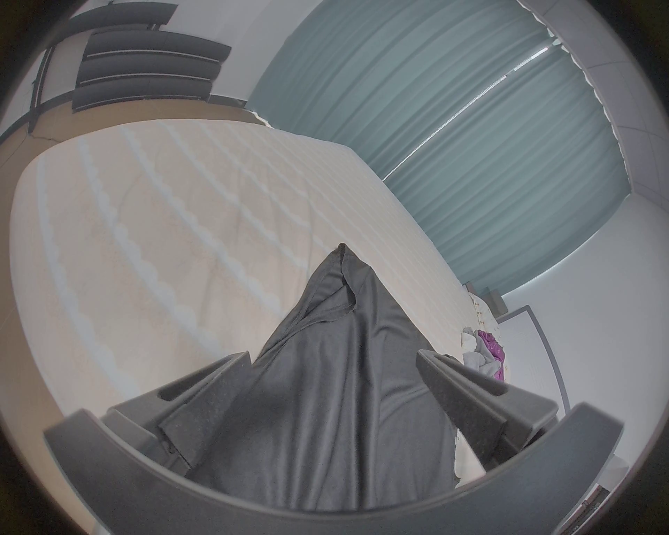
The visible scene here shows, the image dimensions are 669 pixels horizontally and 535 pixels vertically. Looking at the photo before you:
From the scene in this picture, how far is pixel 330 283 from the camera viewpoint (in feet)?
0.875

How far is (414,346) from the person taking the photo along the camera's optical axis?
1.089 ft

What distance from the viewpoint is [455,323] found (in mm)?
634

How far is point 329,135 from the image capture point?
1359 millimetres

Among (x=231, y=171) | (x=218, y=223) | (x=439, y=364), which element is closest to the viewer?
(x=439, y=364)

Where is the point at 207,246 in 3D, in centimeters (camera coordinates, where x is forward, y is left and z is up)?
(17.5, 14.0, 2.3)

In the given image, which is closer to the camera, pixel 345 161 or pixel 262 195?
pixel 262 195

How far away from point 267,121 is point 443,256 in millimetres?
2187

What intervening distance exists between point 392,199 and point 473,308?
0.988 metres

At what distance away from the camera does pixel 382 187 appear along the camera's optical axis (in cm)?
101.3

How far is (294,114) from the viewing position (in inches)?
52.93

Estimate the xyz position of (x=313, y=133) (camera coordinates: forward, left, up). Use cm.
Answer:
(139.2, 18.8, 120.5)

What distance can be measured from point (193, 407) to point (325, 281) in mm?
224

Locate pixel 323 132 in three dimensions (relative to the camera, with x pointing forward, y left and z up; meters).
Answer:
(1.361, 0.092, 1.186)

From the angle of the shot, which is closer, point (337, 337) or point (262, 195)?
point (337, 337)

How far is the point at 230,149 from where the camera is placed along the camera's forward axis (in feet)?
0.921

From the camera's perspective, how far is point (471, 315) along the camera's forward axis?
3.173 ft

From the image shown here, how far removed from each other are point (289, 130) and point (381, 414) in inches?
79.45

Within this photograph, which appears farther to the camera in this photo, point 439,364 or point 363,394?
point 363,394

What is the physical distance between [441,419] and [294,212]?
52.2 cm

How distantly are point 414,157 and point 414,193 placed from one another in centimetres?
29.3

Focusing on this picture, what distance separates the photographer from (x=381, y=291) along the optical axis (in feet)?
1.147

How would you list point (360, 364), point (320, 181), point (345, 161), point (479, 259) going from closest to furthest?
point (360, 364), point (320, 181), point (345, 161), point (479, 259)
